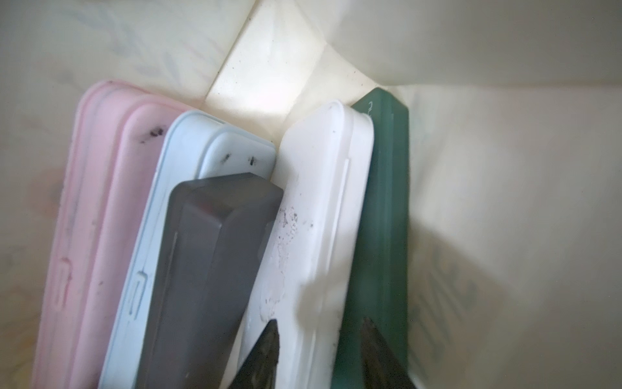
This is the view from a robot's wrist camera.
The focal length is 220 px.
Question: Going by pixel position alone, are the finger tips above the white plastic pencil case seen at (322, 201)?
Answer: No.

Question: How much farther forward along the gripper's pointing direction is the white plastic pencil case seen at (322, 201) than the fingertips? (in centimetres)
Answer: Around 4.3 cm forward.

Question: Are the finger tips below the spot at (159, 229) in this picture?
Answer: Yes.

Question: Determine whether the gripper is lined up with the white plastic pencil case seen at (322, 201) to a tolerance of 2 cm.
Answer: no

